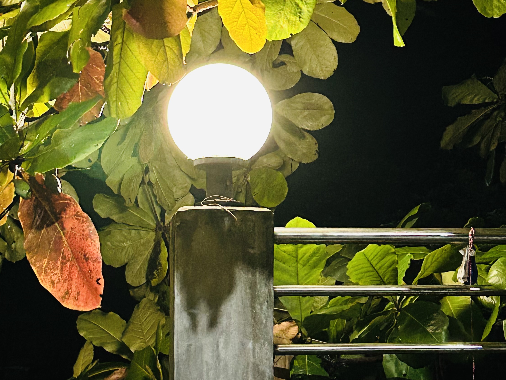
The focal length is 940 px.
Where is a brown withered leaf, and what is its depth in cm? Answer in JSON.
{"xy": [62, 247], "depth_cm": 168.6}
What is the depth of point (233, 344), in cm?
219.5
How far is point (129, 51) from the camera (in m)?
1.69
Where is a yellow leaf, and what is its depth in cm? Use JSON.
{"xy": [239, 7], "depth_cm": 180.2}
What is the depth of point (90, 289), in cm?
169.7
